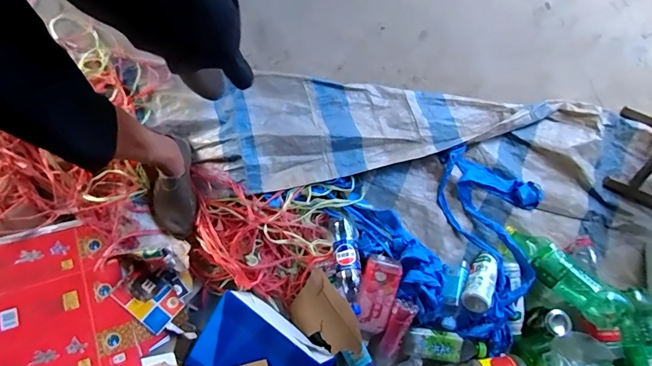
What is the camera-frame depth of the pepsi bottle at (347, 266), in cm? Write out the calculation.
Opposite edges: (346, 218), (356, 314)
True size across the view ~ 24.4 cm
Size in the image = sqrt((356 - 346)**2 + (314 - 218)**2) = 97 px
Focal length ~ 390 px
Distance = focal length * true size / size in the image = 390 * 24.4 / 97 = 98.1 cm
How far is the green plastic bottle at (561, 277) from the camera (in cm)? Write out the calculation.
Opposite edges: (506, 227), (623, 317)
True size across the view ~ 39.6 cm
Size in the image = sqrt((623 - 506)**2 + (317 - 227)**2) = 148 px
Distance = focal length * true size / size in the image = 390 * 39.6 / 148 = 104.4 cm
